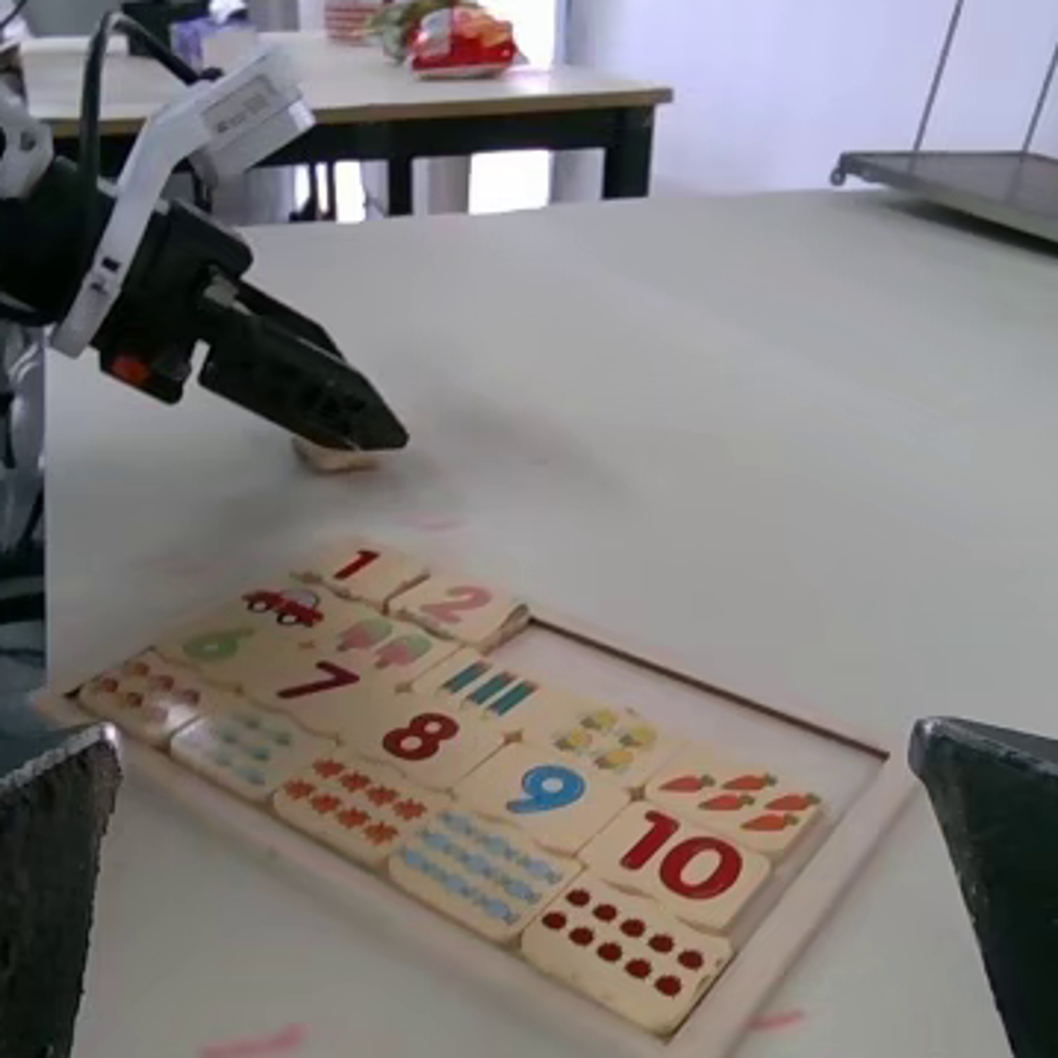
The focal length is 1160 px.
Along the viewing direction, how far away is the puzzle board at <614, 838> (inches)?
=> about 10.1 in
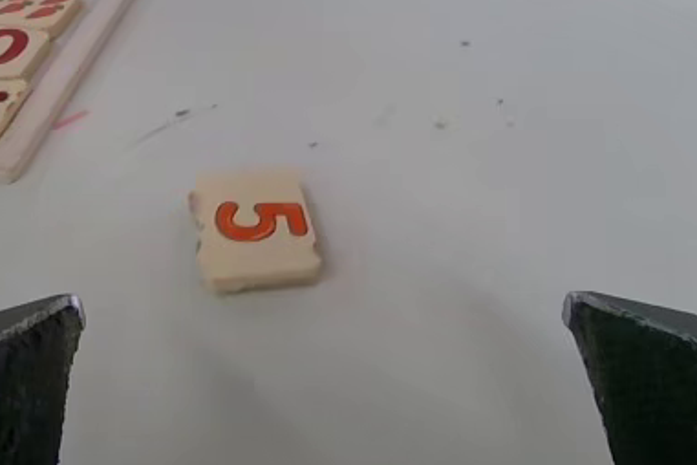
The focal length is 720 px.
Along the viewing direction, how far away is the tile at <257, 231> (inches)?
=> about 6.4 in
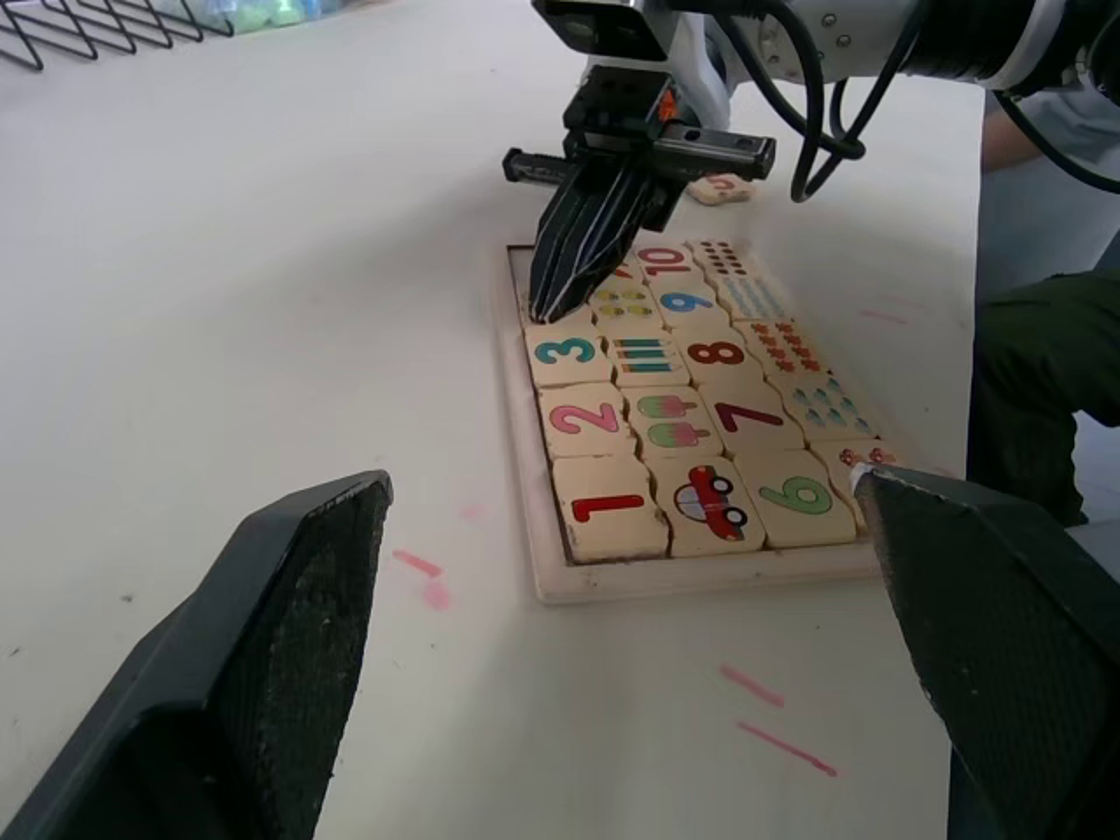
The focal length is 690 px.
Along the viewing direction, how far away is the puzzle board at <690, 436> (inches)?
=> about 8.7 in
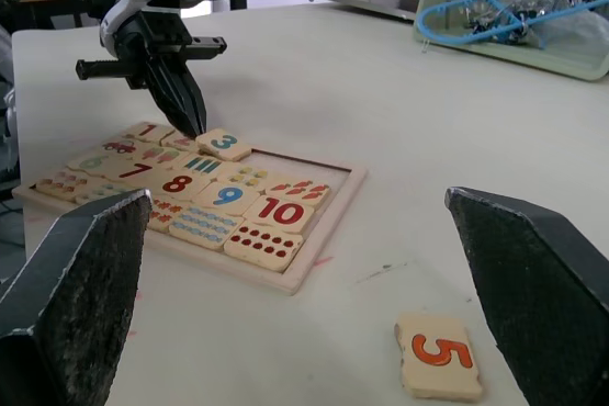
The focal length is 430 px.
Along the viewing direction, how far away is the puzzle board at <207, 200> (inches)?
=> about 10.2 in
